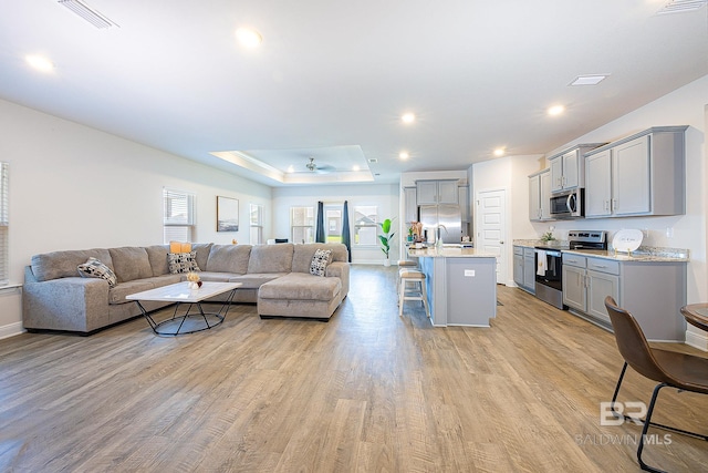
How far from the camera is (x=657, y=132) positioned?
308 centimetres

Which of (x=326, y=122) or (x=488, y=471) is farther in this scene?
(x=326, y=122)

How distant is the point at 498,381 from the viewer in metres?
2.26

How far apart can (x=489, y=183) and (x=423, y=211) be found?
1.53 meters

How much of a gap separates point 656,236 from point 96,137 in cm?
742

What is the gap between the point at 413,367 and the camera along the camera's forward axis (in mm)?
2514

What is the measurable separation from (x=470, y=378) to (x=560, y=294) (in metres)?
2.82

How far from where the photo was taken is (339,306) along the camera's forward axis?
445cm

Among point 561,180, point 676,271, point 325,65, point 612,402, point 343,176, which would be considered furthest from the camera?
point 343,176

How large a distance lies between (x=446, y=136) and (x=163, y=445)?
4782 millimetres

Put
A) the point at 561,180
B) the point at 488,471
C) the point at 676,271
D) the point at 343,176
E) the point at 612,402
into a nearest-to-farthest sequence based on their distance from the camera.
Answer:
the point at 488,471, the point at 612,402, the point at 676,271, the point at 561,180, the point at 343,176

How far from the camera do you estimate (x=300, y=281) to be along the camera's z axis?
12.8ft

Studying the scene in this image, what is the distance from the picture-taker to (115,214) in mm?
4480

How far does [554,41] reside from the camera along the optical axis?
7.32 ft

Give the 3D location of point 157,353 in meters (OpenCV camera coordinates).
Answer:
(-1.90, 1.13, 2.80)

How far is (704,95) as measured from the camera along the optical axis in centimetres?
286

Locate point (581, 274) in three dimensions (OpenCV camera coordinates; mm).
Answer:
(2967, 491, 3789)

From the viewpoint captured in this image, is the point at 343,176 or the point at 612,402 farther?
the point at 343,176

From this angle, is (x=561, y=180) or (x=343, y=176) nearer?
(x=561, y=180)

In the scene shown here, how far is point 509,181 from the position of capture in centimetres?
587

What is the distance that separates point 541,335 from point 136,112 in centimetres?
542

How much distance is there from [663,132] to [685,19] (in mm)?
1476

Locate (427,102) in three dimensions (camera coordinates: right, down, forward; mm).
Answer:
(842, -1533, 3324)
